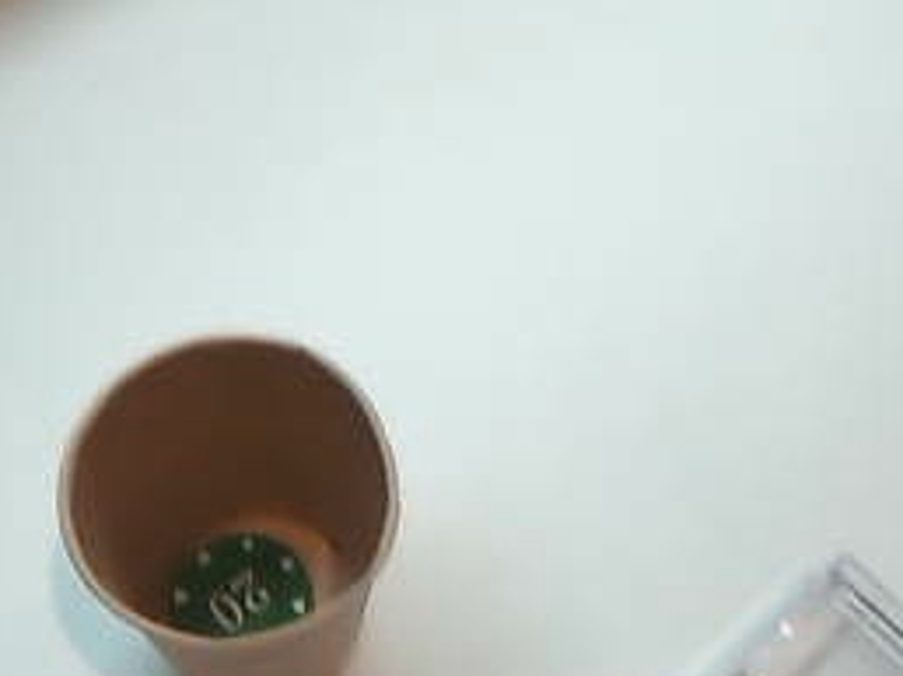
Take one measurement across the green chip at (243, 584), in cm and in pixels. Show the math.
Physical span ≈ 3.6 cm
Edges: (173, 584), (309, 584)
Span in pixels = 309 - 173 = 136 px
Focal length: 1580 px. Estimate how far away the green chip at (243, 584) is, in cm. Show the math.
Depth = focal length × physical span / span in pixels = 1580 × 3.6 / 136 = 41.8 cm
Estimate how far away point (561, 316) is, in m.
0.48
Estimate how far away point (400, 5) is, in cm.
54.0
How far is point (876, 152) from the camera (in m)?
0.51
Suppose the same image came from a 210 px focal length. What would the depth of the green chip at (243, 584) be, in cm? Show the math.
Depth = focal length × physical span / span in pixels = 210 × 3.6 / 136 = 5.6 cm
